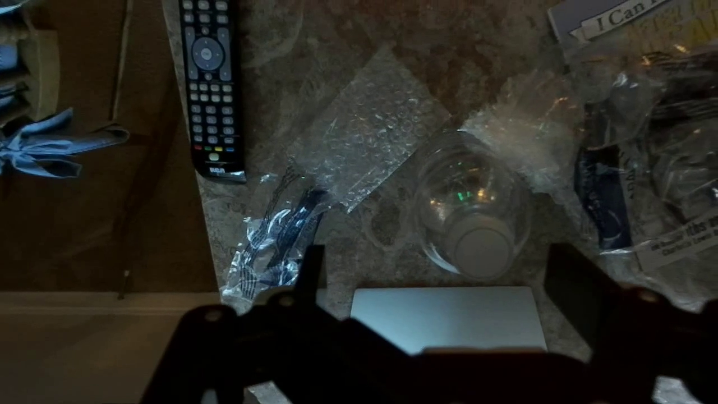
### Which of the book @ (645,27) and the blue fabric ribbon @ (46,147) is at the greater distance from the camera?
blue fabric ribbon

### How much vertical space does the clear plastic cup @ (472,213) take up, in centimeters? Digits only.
19.8

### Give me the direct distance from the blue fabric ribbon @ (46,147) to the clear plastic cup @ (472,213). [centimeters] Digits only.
72.1

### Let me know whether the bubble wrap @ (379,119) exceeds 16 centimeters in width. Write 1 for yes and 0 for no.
0

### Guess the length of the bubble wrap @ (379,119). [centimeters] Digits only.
12.2

